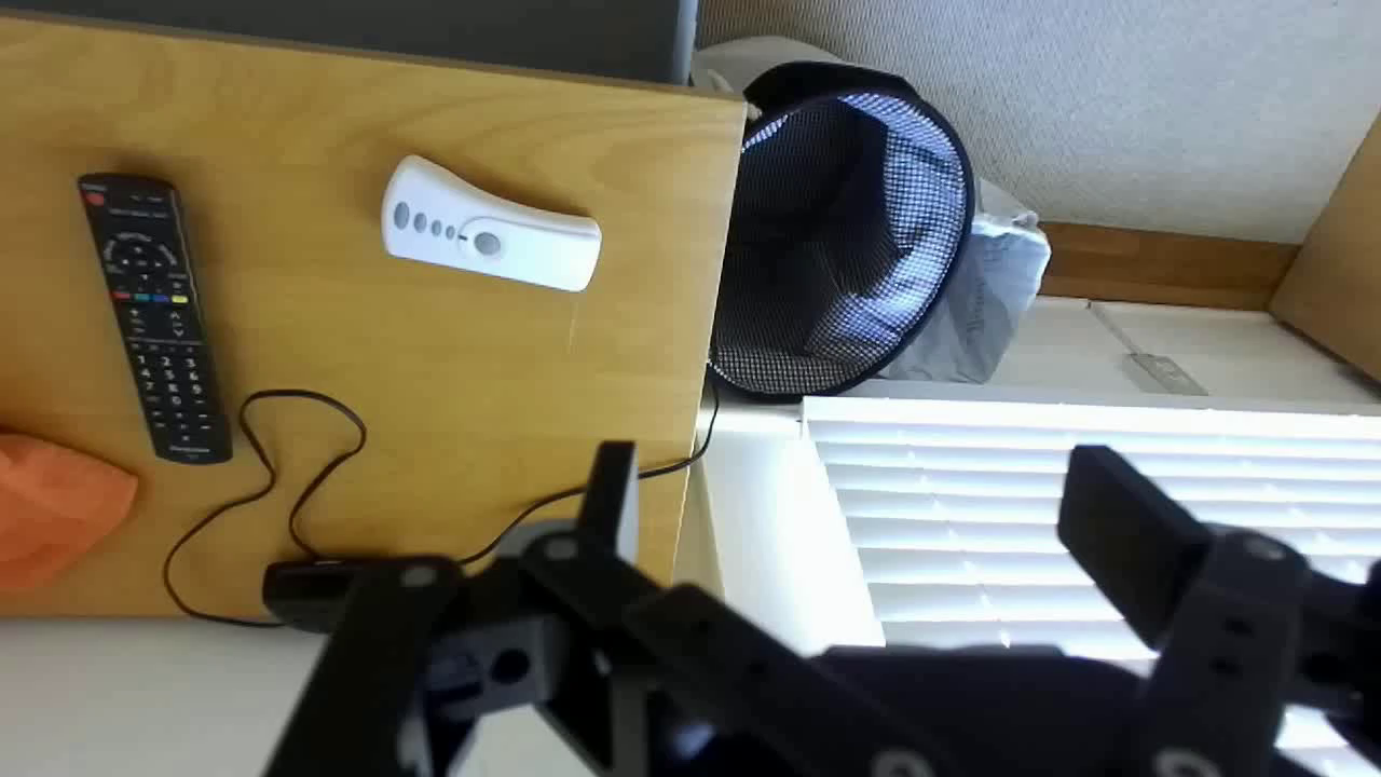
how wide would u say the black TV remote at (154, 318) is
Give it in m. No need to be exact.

0.05 m

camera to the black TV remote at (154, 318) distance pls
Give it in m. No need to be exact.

0.50 m

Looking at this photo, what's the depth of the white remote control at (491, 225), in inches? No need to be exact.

19 in

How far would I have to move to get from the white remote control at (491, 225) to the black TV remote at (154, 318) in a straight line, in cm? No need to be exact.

23 cm

